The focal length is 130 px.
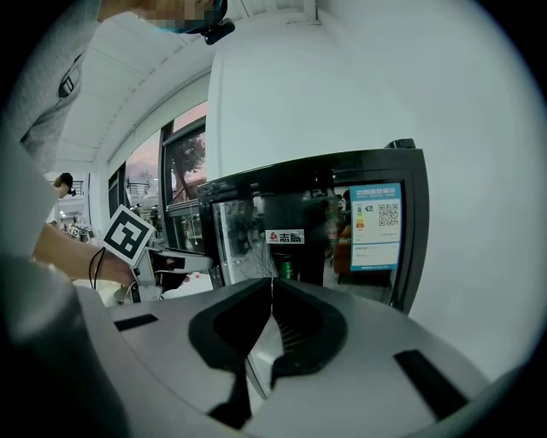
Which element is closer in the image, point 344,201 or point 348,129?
point 344,201

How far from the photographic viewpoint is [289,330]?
7.6 cm

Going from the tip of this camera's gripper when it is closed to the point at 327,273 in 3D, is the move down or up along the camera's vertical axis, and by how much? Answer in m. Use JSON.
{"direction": "down", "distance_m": 0.029}

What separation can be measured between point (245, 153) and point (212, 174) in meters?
0.236

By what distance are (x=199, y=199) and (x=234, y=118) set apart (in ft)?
2.278

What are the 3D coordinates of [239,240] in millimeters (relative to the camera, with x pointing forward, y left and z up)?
(221, 60, -42)

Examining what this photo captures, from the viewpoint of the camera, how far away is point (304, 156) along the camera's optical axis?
573mm

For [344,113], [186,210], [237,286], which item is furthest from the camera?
[186,210]

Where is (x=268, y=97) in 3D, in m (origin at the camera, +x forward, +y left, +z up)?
(0.579, 0.029, 0.675)

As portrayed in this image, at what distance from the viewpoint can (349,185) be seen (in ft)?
0.477

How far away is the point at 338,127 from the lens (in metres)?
0.514

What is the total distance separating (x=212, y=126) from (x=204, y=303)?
943mm

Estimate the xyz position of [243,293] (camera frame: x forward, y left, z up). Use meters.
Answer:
(0.080, 0.021, -0.053)

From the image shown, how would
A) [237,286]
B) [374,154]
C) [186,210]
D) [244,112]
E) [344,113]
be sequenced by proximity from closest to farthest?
1. [237,286]
2. [374,154]
3. [344,113]
4. [244,112]
5. [186,210]

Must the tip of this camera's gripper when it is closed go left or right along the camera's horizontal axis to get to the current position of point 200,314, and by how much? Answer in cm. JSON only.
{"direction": "left", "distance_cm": 3.1}

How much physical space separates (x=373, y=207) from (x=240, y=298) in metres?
0.171

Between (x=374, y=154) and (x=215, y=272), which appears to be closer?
(x=374, y=154)

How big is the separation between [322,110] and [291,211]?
66.6 cm

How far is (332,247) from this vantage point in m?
0.164

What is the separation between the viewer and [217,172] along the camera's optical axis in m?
0.694

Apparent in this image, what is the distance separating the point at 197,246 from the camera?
1257mm

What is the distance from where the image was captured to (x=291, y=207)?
0.585 ft

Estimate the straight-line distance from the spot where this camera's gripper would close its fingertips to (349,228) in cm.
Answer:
12.0

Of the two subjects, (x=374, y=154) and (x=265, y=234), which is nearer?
(x=374, y=154)

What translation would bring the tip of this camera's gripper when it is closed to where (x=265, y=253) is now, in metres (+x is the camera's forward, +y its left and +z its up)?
(0.098, 0.007, -0.007)

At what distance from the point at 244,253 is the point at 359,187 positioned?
0.671 feet

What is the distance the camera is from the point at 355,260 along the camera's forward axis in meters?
0.153
